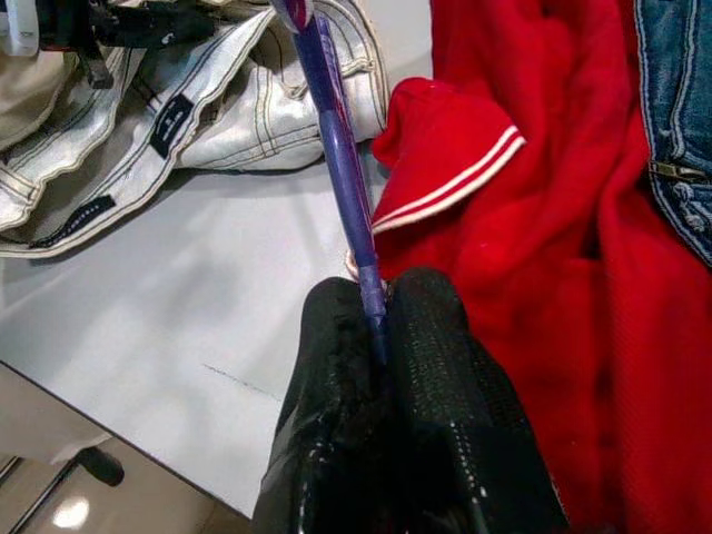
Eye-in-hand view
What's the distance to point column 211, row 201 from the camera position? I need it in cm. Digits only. 25.3
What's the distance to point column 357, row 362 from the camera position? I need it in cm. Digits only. 6.8
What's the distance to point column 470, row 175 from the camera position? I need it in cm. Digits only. 15.4
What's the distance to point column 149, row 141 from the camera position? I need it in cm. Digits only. 26.8
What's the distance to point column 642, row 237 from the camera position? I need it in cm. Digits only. 14.6
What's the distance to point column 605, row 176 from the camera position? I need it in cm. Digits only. 15.4
